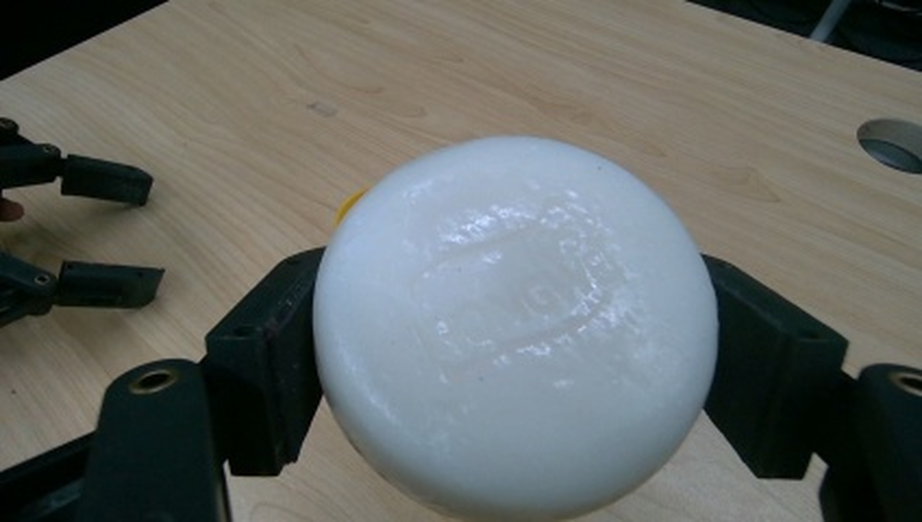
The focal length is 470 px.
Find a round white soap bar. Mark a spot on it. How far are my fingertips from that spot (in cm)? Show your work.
Where the fingertips would meet: pixel (497, 288), depth ≈ 11.2 cm
Round white soap bar: pixel (516, 307), depth ≈ 7.0 cm
Ahead = object depth - fingertip depth = 7.0 - 11.2 = -4.2 cm
Right of the fingertips ≈ -0.1 cm
Down from the fingertips ≈ 0.0 cm
Distance = sqrt(ahead^2 + right^2 + down^2) = sqrt((-4.2)^2 + (-0.1)^2 + 0.0^2) = 4.2 cm
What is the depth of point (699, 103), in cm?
31.5
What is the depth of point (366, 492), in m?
0.190
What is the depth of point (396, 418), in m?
0.066
